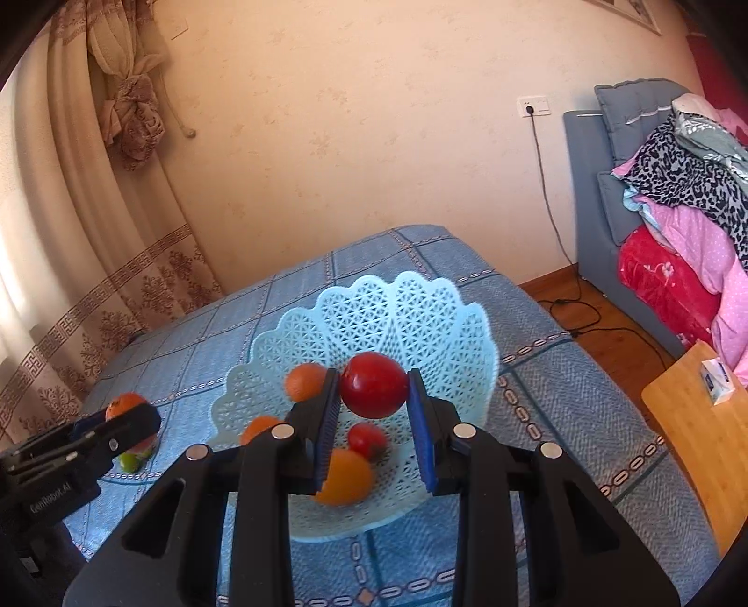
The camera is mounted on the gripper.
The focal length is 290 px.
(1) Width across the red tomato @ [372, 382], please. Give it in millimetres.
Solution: 28 mm, roughly.
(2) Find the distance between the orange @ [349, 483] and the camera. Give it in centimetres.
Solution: I'd say 12.9 cm.
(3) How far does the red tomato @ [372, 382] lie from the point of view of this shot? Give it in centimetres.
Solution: About 11.0 cm from the camera.
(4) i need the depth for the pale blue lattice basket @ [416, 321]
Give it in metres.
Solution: 0.234 m.
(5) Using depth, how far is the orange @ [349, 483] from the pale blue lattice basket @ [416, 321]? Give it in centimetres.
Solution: 14.0 cm
